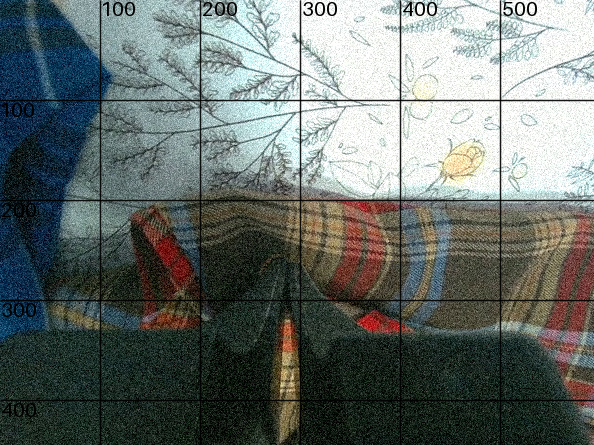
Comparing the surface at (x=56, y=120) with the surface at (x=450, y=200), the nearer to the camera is the surface at (x=56, y=120).
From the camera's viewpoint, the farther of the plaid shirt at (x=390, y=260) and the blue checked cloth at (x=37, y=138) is the plaid shirt.
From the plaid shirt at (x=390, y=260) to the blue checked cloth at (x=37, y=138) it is 14 cm.
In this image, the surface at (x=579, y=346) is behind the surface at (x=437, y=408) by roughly 15 cm.
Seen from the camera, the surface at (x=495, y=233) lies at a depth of 17 cm.
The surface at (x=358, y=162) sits 16 cm from the camera.
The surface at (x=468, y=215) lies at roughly 17 cm from the camera.
